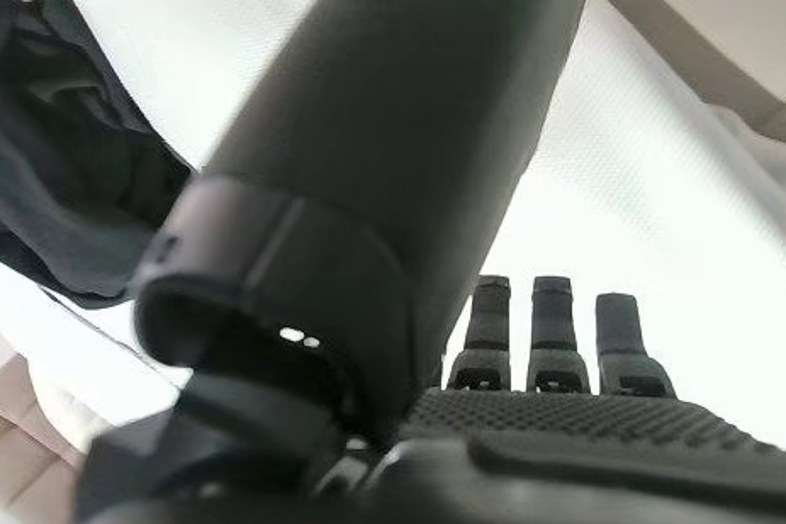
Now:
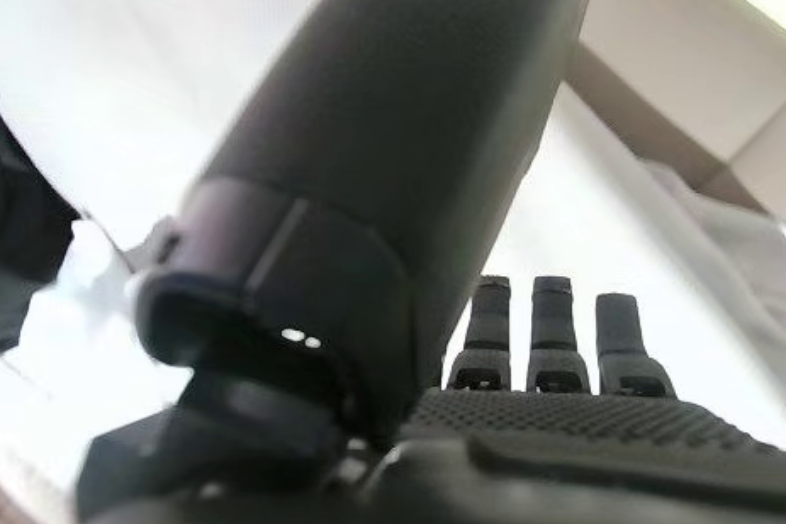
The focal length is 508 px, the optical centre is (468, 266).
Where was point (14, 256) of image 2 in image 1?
[147, 212]
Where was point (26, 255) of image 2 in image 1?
[154, 210]
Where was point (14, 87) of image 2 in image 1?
[134, 56]
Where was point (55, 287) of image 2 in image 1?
hidden
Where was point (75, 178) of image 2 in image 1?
[195, 139]
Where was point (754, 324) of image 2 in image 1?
out of view
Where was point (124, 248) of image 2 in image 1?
hidden
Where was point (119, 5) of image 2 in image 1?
out of view
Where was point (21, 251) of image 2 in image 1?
[150, 207]
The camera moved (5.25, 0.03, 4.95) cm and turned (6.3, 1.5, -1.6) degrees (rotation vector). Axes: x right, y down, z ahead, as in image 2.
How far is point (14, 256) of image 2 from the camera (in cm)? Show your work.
Match in image 1: (147, 212)
Lens distortion: small
Without the rotation = (147, 212) rotated by (-6.3, -1.5, 1.6) degrees = (131, 258)
Disparity in x = 131 - 14 = 117 px
Pixels from centre = 131 - 468 = -337 px
Depth = (focal length * move right - pixels from centre * move ahead) / disparity = (508 * 5.25 - (-337) * 4.95) / 117 = (2667 - (-1668.15)) / 117 = 4335.15 / 117 = 37.1 cm
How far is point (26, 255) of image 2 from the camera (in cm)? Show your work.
Match in image 1: (154, 210)
Lens distortion: small
Without the rotation = (154, 210) rotated by (-6.3, -1.5, 1.6) degrees = (139, 257)
Disparity in x = 139 - 26 = 113 px
Pixels from centre = 139 - 468 = -329 px
Depth = (focal length * move right - pixels from centre * move ahead) / disparity = (508 * 5.25 - (-329) * 4.95) / 113 = (2667 - (-1628.55)) / 113 = 4295.55 / 113 = 38.0 cm
